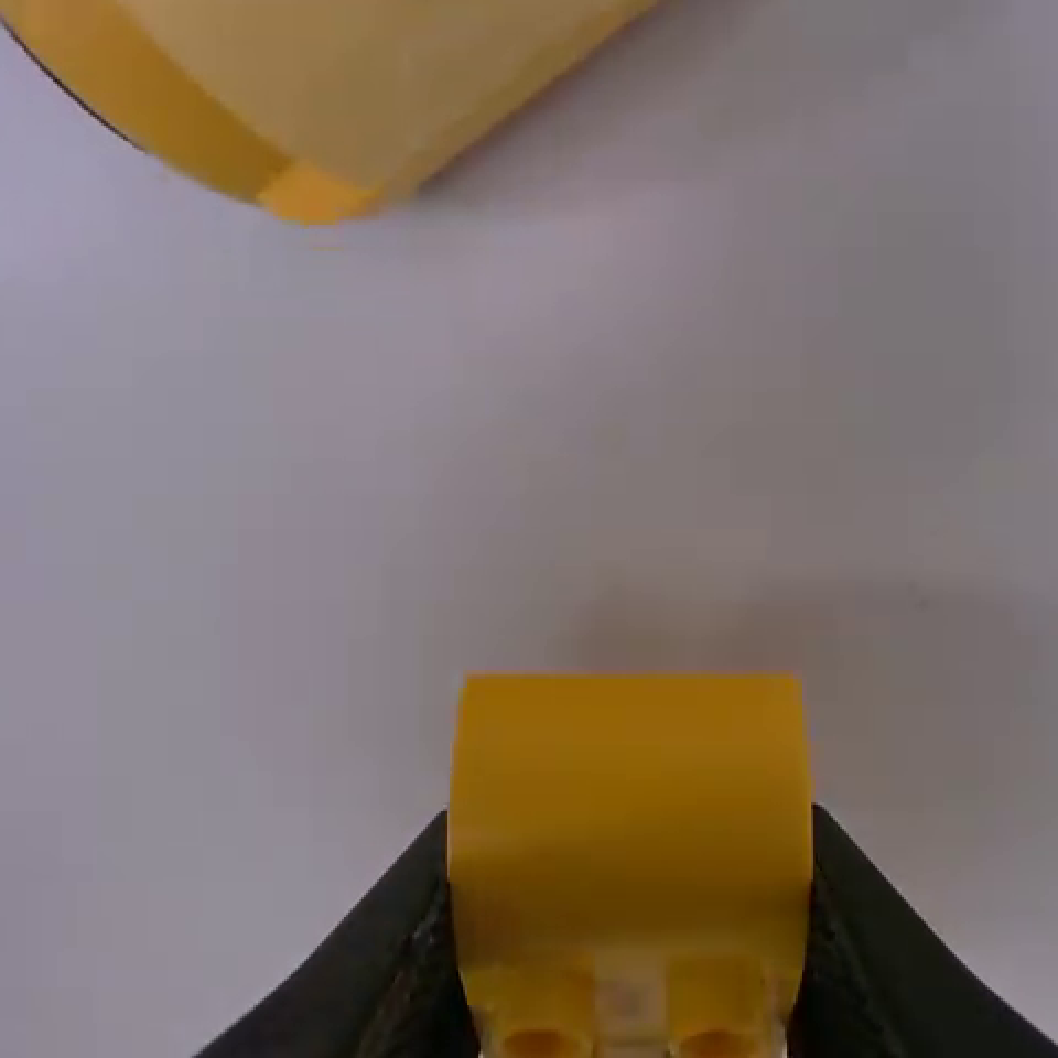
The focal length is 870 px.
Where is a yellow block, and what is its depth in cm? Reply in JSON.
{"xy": [633, 810], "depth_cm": 7.4}
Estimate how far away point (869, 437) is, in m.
0.10
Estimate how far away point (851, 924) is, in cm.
6.9
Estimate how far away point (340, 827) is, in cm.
12.9
